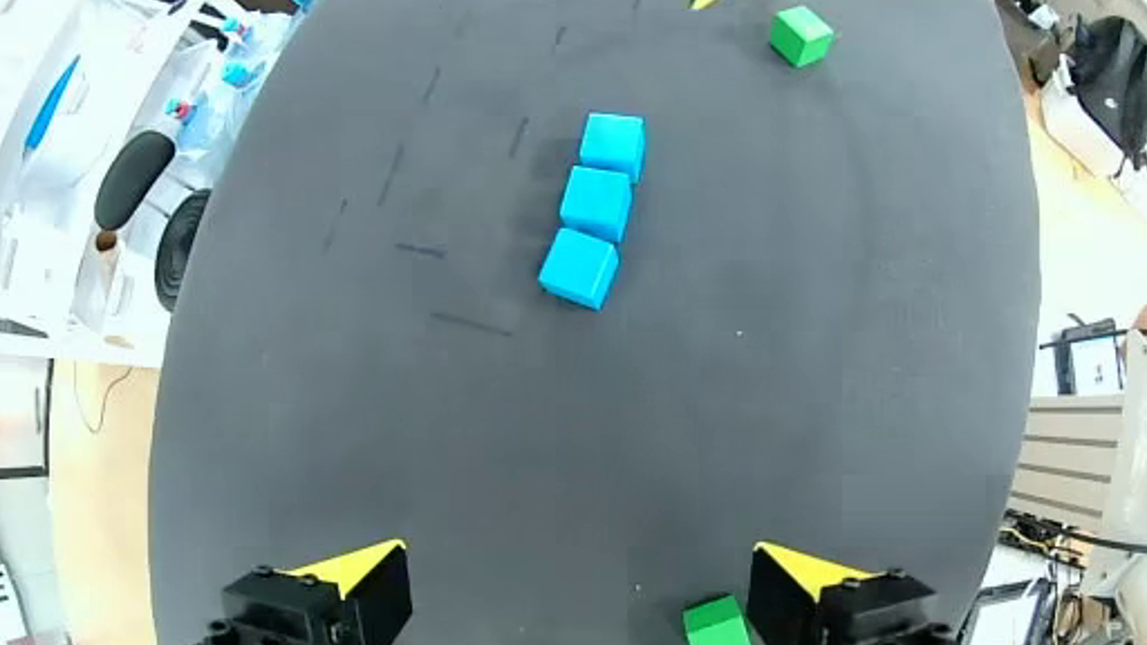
Question: Depth estimate for the green cube @ x=803, y=36, please. Give it in cm.
Answer: 21.5

Question: narrower than 2 centimeters, the small blue cube @ x=579, y=272?
Answer: no

Question: how far between the small blue cube @ x=579, y=272 and the green cube @ x=803, y=36
Give it in cm.
Answer: 21.7

Question: Report the depth value at the small blue cube @ x=579, y=272. Give it in cm.
Answer: 23.1

